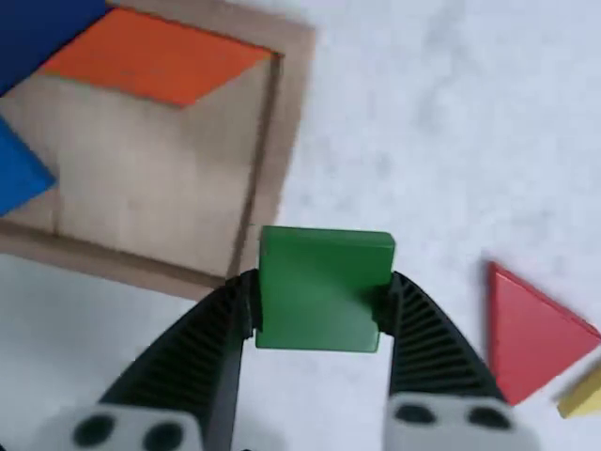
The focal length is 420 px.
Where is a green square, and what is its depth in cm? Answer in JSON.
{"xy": [324, 291], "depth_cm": 12.1}
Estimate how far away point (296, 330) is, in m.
0.13
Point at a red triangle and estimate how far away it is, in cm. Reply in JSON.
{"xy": [531, 334], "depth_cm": 18.5}
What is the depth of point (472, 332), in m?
0.20
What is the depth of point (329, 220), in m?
0.17
